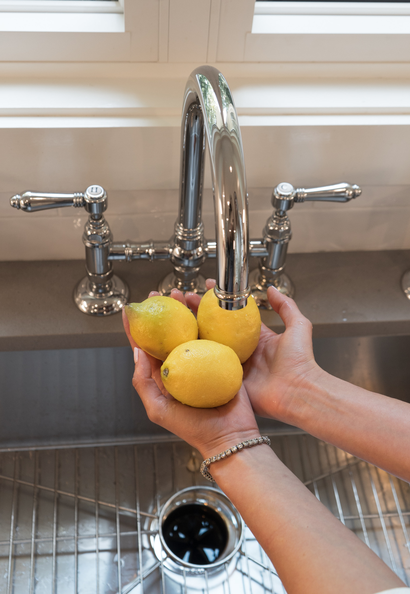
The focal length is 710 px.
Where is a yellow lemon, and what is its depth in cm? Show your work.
Pixel: (202, 373)
Opposite edges: (160, 371), (241, 376)
Span in the image = sqrt((241 - 160)**2 + (376 - 371)**2) = 81 px
True span ~ 7.4 cm
Distance = focal length * true span / span in the image = 710 * 7.4 / 81 = 64.9 cm
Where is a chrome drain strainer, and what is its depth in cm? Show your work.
Pixel: (197, 535)
Opposite edges: (181, 581), (212, 488)
Span in the image = sqrt((212 - 181)**2 + (581 - 488)**2) = 98 px
True span ~ 11.7 cm
Distance = focal length * true span / span in the image = 710 * 11.7 / 98 = 84.8 cm
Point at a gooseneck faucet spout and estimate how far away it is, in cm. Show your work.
Pixel: (225, 189)
Opposite edges: (207, 66), (223, 308)
Span in the image = sqrt((223 - 207)**2 + (308 - 66)**2) = 243 px
True span ~ 19.5 cm
Distance = focal length * true span / span in the image = 710 * 19.5 / 243 = 57.0 cm
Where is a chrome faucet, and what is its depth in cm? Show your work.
Pixel: (188, 223)
Opposite edges: (74, 289), (357, 187)
Span in the image = sqrt((357 - 74)**2 + (289 - 187)**2) = 301 px
True span ~ 32.4 cm
Distance = focal length * true span / span in the image = 710 * 32.4 / 301 = 76.4 cm
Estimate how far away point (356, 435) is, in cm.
67.4
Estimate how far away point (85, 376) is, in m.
0.896
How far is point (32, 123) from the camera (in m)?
0.798
